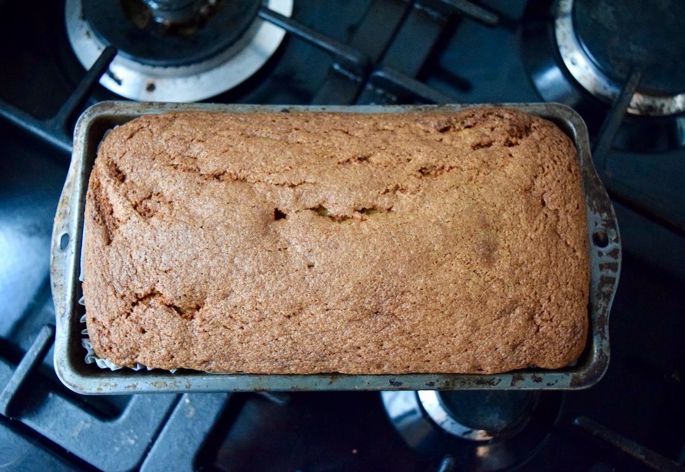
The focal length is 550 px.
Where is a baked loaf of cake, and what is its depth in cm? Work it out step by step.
Pixel: (336, 245)
Edges: (86, 241), (586, 245)
Span in the image = sqrt((586 - 86)^2 + (245 - 241)^2) = 500 px
Physical span ≈ 22.5 cm
Distance = focal length * physical span / span in the image = 550 * 22.5 / 500 = 24.8 cm
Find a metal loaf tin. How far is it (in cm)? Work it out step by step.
Pixel: (206, 380)
Edges: (50, 273), (617, 281)
Span in the image = sqrt((617 - 50)^2 + (281 - 273)^2) = 567 px
Physical span ≈ 26.1 cm
Distance = focal length * physical span / span in the image = 550 * 26.1 / 567 = 25.3 cm
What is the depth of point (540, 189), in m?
0.254
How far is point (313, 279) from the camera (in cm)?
24.2
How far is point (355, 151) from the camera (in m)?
0.256
